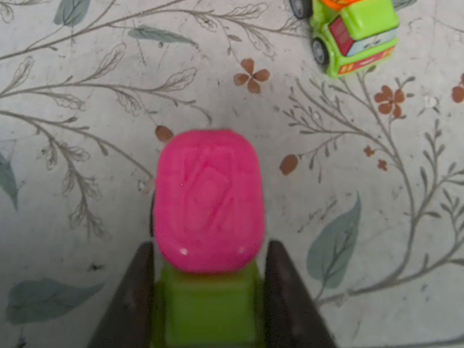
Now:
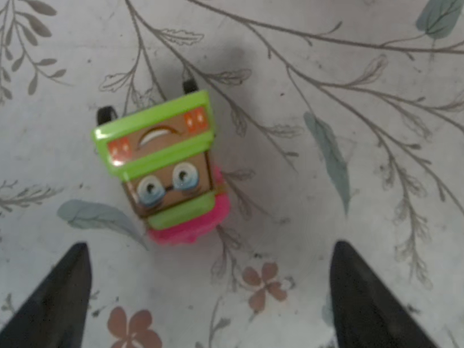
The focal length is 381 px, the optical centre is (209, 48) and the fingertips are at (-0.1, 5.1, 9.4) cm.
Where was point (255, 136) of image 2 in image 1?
out of view
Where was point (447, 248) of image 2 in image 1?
[118, 195]
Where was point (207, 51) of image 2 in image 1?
out of view
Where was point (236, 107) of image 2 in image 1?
out of view
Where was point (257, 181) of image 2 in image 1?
out of view
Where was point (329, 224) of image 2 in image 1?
[1, 224]
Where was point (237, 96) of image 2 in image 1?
out of view
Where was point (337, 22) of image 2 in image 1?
out of view
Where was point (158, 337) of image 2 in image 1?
out of view
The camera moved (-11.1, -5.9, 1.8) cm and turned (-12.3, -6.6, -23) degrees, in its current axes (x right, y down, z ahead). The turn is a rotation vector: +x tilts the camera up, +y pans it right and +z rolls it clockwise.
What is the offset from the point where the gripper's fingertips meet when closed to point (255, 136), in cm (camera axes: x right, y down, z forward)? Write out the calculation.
In image 1: out of view, so can't triangulate
Depth by eye ≈ 13.6 cm
Right of the camera = (x − centre x) × depth ÷ focal length = (255 − 209) × 13.6 ÷ 381 = 1.6 cm
Down from the camera = (y − centre y) × depth ÷ focal length = (136 − 48) × 13.6 ÷ 381 = 3.1 cm
From the fingertips = (right, down, depth) − fingertips = (1.6, 3.1, 13.6) − (-0.1, 5.1, 9.4) = (1.7, -2.0, 4.2) cm
Between the fingers? no
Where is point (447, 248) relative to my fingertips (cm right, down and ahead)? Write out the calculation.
In image 1: (118, 195)
Lens distortion: small
Corrected for the turn = (118, 195) rotated by (12.3, 6.6, 23) degrees = (135, 72)
Shift in x = 135 − 447 = -312 px
Pixels from centre = 135 − 209 = -74 px
Depth = (focal length × move right − pixels from centre × move ahead) ÷ shift = (381 × (-11.1) − (-74) × 1.8) ÷ (-312) = (-4229.1 − (-133.2)) ÷ (-312) = -4095.9 ÷ (-312) = 13.1 cm
Right of the camera ≈ 8.2 cm
Down from the camera ≈ 6.5 cm
From the fingertips = (right, down, depth) − fingertips = (8.2, 6.5, 13.1) − (-0.1, 5.1, 9.4) = (8.3, 1.4, 3.7) cm
Between the fingers? no
